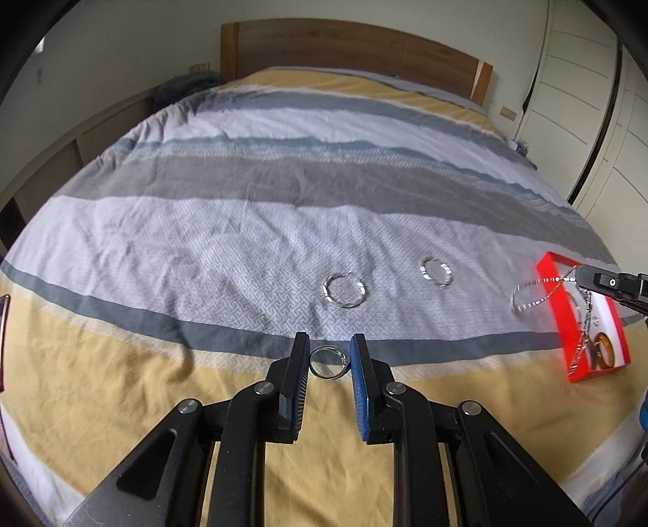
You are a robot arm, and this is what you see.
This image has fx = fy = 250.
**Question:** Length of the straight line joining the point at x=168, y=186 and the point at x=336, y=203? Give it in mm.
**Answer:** ~264mm

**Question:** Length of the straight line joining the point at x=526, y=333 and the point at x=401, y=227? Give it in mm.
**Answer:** ~203mm

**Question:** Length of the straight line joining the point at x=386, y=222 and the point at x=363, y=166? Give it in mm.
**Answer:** ~161mm

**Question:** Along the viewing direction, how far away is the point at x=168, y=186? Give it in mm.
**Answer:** ~313mm

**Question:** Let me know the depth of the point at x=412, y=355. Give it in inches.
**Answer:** ~8in

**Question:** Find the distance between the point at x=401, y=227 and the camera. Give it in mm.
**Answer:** ~300mm

